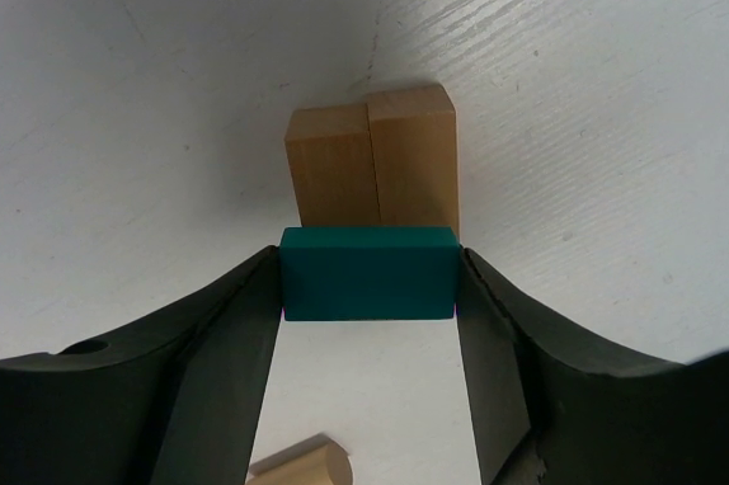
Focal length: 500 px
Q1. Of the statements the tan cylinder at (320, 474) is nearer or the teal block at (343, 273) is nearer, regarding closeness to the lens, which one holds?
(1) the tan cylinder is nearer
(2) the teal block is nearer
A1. (2) the teal block is nearer

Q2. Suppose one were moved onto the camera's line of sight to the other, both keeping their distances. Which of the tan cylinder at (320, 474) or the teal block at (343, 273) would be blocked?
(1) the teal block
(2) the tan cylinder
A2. (2) the tan cylinder

